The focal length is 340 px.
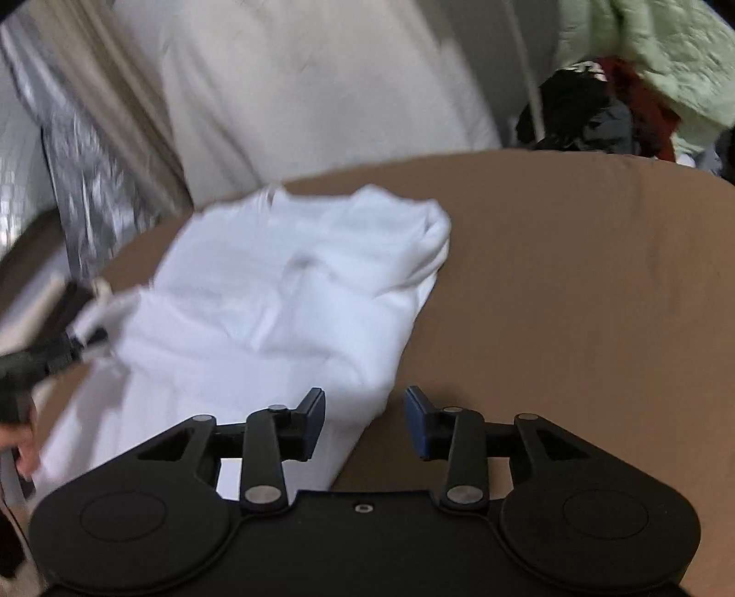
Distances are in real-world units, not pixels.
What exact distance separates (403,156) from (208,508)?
0.651m

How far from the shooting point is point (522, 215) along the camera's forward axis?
28.3 centimetres

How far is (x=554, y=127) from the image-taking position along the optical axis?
0.582m

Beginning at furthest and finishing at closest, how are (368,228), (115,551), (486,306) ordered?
(368,228), (486,306), (115,551)

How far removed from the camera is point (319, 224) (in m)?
0.367

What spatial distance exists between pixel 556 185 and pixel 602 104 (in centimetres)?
44.5

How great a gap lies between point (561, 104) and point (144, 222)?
52.75 inches

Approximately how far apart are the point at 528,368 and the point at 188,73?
2.818 feet

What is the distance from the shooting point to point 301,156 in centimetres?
64.7

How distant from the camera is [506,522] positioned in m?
0.048

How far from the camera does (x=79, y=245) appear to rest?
92.8 centimetres

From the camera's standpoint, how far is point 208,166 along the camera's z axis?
2.587ft

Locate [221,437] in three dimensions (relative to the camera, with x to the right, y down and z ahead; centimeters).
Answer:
(-3.8, 3.2, 8.7)

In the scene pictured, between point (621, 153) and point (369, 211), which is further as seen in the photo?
point (621, 153)

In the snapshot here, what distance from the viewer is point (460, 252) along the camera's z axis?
0.927 feet

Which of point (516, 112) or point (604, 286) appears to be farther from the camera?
point (516, 112)

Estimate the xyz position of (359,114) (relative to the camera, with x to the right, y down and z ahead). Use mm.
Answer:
(-3, -380, 560)
